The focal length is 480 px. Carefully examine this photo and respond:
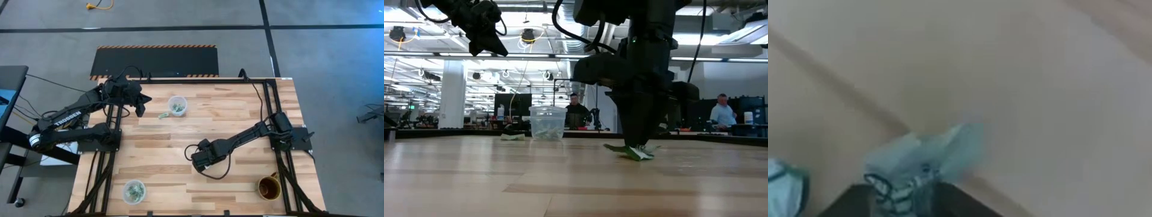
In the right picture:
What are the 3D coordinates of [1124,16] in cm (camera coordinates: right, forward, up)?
(3.5, 11.6, 2.0)

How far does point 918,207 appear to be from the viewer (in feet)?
0.35

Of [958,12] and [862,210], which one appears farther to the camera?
[958,12]

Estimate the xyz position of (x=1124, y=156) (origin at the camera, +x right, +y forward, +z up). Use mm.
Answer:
(37, 122, -11)

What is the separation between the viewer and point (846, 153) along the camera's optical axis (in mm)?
112

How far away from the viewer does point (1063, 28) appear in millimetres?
115

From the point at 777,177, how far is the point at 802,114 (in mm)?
16

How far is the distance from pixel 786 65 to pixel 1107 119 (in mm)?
76

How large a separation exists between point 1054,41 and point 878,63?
0.131 feet

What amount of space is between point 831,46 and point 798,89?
0.043ft

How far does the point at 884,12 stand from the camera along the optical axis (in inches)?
4.26

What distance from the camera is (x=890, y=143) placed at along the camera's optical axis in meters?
0.11

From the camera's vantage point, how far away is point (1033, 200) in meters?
0.12

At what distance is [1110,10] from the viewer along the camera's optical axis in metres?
0.12

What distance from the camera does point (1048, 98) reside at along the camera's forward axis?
117 mm

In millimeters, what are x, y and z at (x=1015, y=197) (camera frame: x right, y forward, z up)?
(13, 121, -22)

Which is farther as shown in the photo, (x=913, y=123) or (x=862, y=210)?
(x=913, y=123)

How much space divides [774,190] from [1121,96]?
0.08m

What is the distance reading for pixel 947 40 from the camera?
11.1 cm

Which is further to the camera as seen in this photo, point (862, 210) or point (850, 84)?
point (850, 84)
